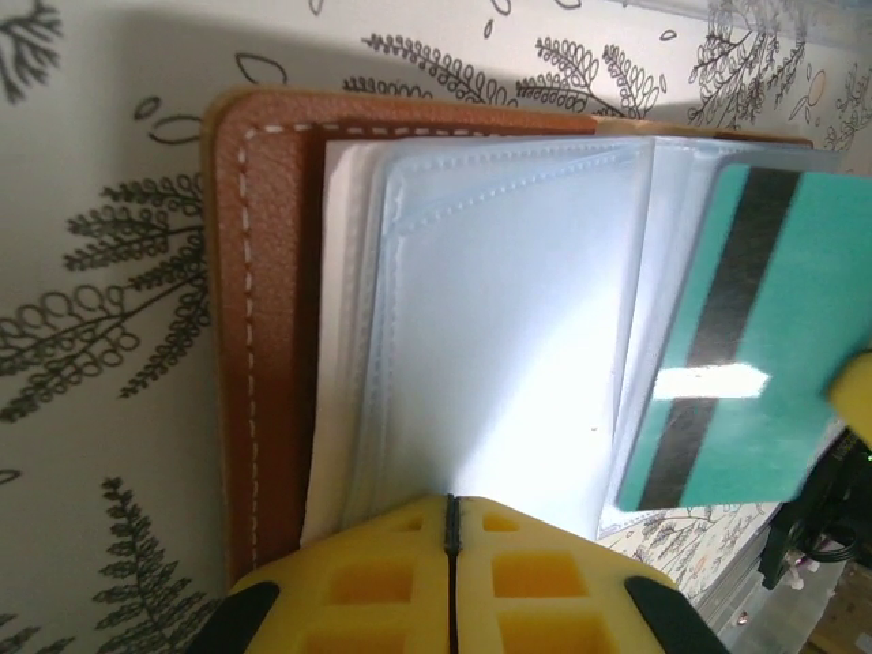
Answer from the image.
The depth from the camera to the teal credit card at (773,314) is 12 centimetres.
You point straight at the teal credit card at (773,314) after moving 7 centimetres right and 2 centimetres up.
